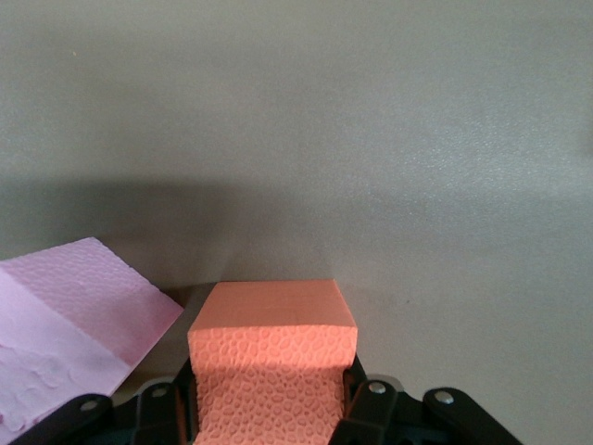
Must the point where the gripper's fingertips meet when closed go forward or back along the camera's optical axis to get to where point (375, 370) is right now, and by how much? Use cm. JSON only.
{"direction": "forward", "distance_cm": 2.6}

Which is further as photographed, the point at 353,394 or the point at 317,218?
the point at 317,218

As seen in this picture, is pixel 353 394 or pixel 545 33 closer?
pixel 353 394

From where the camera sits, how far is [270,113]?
6.88 inches

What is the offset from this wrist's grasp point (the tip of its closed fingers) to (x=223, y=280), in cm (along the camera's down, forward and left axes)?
(-3.1, 2.0, 2.8)

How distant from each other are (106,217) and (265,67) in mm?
109

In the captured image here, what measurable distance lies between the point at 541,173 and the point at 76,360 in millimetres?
220

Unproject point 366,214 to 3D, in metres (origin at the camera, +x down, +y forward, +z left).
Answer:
(-0.005, 0.180, -0.034)

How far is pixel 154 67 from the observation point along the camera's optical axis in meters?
0.172

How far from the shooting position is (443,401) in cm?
10.4

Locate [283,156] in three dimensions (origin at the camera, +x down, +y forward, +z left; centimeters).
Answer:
(-3.3, 17.7, 0.7)

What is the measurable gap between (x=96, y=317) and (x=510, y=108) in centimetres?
20.7

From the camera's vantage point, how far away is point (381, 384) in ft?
0.374

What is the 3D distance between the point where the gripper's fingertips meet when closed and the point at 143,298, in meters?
0.068

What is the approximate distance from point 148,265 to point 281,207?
0.074m

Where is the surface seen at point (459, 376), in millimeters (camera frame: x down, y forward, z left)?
(81, 189, -85)

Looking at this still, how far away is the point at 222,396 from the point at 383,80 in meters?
0.154

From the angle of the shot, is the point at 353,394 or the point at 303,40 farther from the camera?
the point at 303,40

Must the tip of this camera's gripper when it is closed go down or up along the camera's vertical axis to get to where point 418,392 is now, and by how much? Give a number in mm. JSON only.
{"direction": "down", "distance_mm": 30}

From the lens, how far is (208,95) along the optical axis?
0.570 feet

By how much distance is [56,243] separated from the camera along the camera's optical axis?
0.183 metres

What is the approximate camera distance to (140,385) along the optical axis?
190 mm

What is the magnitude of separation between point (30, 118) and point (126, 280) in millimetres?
94

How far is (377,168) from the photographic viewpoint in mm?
178

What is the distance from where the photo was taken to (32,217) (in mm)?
181
